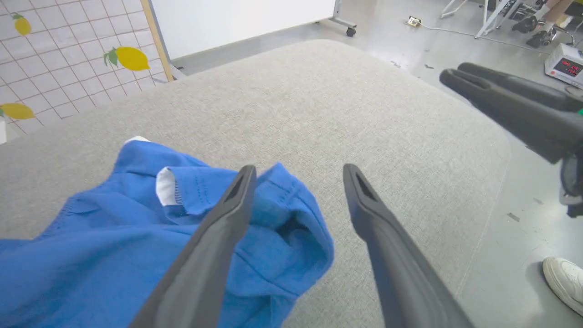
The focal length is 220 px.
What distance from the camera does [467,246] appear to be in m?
0.246

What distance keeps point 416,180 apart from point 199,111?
12.17 inches

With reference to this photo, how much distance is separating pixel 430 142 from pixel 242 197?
34.7 centimetres

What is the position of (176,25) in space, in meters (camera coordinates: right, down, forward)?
(-0.461, -0.518, 0.873)

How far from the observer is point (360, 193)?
0.085 m

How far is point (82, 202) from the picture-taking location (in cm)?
16.7

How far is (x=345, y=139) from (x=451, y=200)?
0.508 feet

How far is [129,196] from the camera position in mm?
178

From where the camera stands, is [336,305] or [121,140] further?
[121,140]

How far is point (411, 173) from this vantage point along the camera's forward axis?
0.289m

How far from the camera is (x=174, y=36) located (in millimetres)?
896

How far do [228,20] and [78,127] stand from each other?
0.936 meters

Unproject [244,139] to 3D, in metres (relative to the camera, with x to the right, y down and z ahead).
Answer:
(-0.060, -0.020, 0.287)

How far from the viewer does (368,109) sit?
36.8 centimetres

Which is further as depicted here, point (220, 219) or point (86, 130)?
point (86, 130)

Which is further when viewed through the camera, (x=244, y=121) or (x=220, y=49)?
(x=220, y=49)

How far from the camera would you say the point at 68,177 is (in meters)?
0.221
